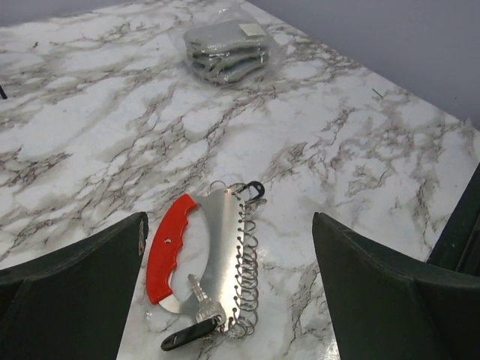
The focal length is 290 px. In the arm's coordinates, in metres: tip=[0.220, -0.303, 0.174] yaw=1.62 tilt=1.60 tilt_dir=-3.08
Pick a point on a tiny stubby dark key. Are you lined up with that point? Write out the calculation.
Tiny stubby dark key: pixel (199, 330)
Spot straight below the gripper: (206, 314)
Gap right in the picture ≈ -0.006 m
Gap up in the picture ≈ -0.018 m
Picture right, in the arm's axes = (cos(yaw), sin(yaw)) = (cos(1.62), sin(1.62)) = (-0.049, 0.999)
Picture up, in the arm's axes = (-sin(yaw), cos(yaw)) = (-0.999, -0.049)
Move = gap right * picture right + gap up * picture up = -0.006 * (-0.049, 0.999) + (-0.018) * (-0.999, -0.049) = (0.018, -0.005) m
Target = tip + move = (0.220, -0.303) + (0.018, -0.005) = (0.238, -0.308) m
Length of the move = sqrt(0.018^2 + (-0.005)^2) = 0.019 m
Lined up (within 0.02 m)? 0.019 < 0.02, so yes
